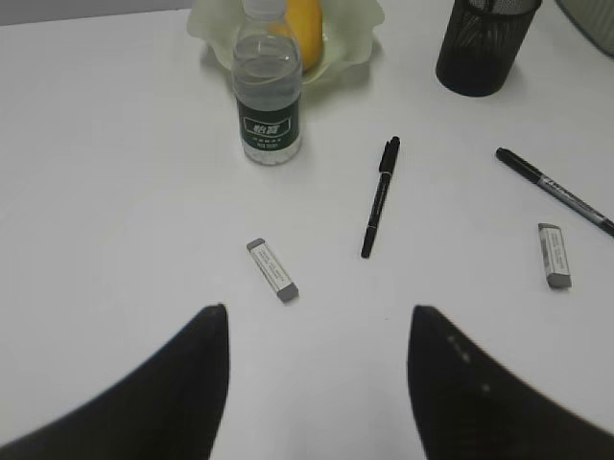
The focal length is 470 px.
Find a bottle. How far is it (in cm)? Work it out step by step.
Location: (267, 64)
Edge pixels: (233, 82), (301, 82)
Size in pixels = 301 - 233 = 68 px
Physical size ~ 5.7 cm
Distance from the camera = focal length * physical size / size in pixels = 470 * 5.7 / 68 = 39.4 cm
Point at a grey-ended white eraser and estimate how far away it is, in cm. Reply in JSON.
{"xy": [267, 263], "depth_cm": 39.3}
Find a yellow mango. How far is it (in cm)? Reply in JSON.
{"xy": [305, 33], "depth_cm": 50.2}
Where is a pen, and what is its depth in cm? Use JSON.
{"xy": [390, 152], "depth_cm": 46.5}
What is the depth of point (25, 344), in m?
0.362
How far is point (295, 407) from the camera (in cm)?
33.9
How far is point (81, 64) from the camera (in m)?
0.551
